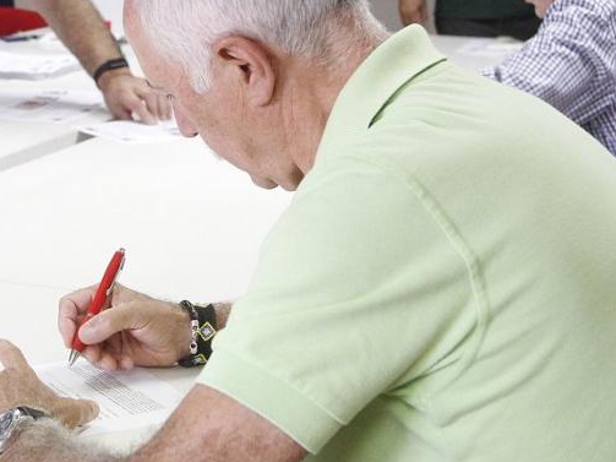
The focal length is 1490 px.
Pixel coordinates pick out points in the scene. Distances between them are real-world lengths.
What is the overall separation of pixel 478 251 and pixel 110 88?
2.18 m

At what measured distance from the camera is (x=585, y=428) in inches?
47.9

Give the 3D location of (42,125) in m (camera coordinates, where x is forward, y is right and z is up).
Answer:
(3.10, -0.56, 0.22)

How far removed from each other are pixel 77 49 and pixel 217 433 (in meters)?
2.46

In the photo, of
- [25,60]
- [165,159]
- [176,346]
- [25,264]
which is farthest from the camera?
[25,60]

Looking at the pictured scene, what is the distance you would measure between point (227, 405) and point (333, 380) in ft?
0.29

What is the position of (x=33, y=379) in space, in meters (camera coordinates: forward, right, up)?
(1.56, -0.29, -0.16)

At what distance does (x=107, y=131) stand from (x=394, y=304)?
79.3 inches

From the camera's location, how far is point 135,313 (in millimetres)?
1721

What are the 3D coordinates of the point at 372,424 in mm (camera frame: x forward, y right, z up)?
(1267, 53, -162)

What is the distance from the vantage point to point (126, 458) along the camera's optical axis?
4.20ft

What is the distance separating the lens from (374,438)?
1.27m

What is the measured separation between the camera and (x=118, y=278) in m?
2.07

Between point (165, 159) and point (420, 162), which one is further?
point (165, 159)

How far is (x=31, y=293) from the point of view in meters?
1.99

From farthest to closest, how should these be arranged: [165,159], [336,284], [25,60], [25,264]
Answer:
[25,60]
[165,159]
[25,264]
[336,284]

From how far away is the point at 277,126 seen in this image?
143 cm

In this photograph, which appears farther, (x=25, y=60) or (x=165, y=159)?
(x=25, y=60)

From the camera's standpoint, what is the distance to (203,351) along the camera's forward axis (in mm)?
1775

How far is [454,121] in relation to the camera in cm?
127

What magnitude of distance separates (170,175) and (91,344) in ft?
3.53

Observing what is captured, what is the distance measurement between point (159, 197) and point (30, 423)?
1.19m

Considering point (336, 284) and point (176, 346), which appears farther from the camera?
point (176, 346)
